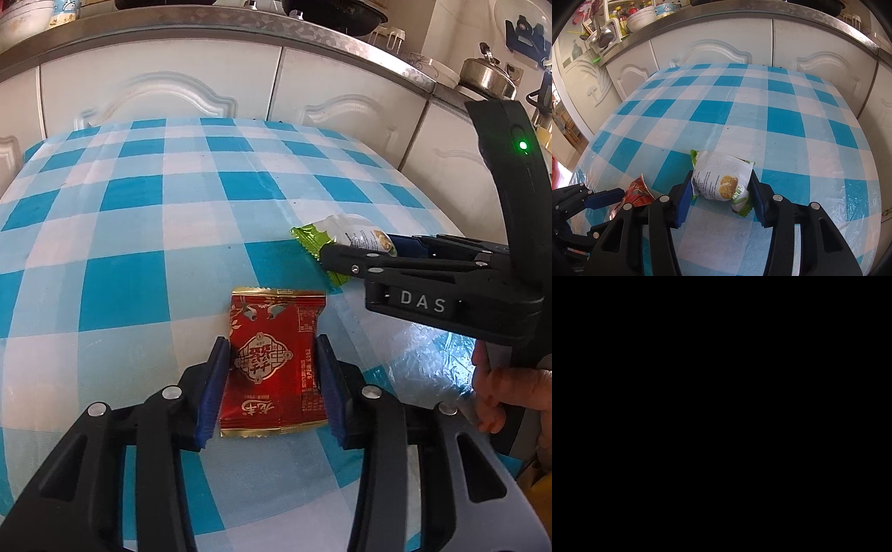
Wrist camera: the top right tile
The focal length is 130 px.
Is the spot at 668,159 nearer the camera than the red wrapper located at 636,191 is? no
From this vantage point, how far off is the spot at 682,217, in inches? Approximately 2.9 in.
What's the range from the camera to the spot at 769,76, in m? I'd say 0.276 m.
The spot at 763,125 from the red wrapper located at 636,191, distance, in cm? approx 17.6 cm
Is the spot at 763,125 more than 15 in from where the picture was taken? no
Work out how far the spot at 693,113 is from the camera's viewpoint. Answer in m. Approximately 0.203 m.
